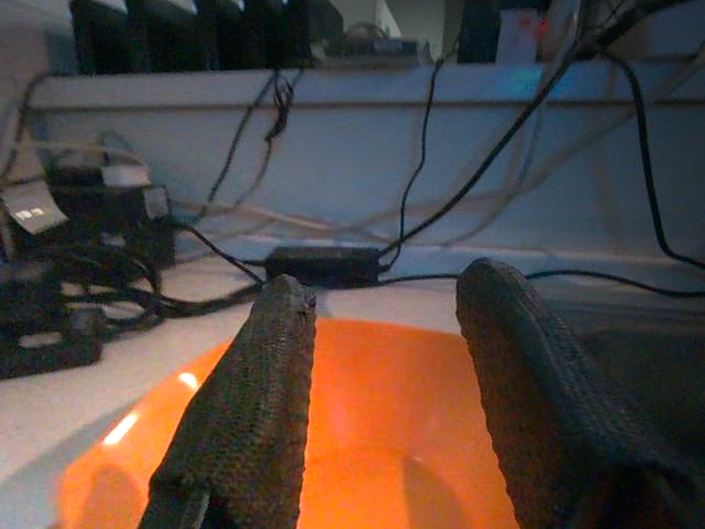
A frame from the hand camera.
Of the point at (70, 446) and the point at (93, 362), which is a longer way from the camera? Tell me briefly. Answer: The point at (93, 362) is deeper.
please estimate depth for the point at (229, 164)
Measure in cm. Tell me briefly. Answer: 55.7 cm from the camera.
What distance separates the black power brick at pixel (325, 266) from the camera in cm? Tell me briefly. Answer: Looks like 51.0 cm.
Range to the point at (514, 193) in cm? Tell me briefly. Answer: 49.2 cm or so.
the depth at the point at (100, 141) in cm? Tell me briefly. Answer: Approximately 59.7 cm.
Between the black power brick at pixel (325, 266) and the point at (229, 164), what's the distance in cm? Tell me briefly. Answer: Approximately 18.4 cm.
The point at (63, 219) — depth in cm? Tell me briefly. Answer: Its depth is about 49.2 cm.
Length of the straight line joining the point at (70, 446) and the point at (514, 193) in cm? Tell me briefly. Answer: About 45.5 cm, straight-line.
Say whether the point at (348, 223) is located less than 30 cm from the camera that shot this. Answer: No
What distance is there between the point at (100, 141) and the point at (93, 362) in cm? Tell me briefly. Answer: It comes to 37.2 cm.
